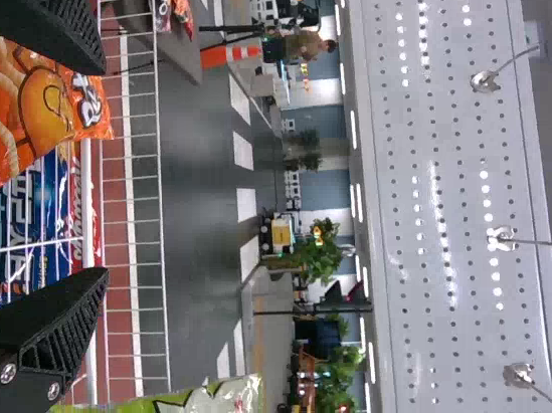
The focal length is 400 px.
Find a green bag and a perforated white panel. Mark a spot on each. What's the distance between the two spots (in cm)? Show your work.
Green bag: pixel (229, 396), depth ≈ 44.5 cm
Perforated white panel: pixel (449, 183), depth ≈ 44.6 cm
Offset across the image ≈ 34.7 cm
Depth offset = 44.6 - 44.5 = 0.1 cm
Distance = sqrt(offset across the image^2 + depth offset^2) = sqrt(34.7^2 + 0.1^2) = 34.7 cm
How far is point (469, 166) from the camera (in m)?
0.445
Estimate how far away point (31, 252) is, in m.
0.465
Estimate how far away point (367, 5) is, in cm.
46.7
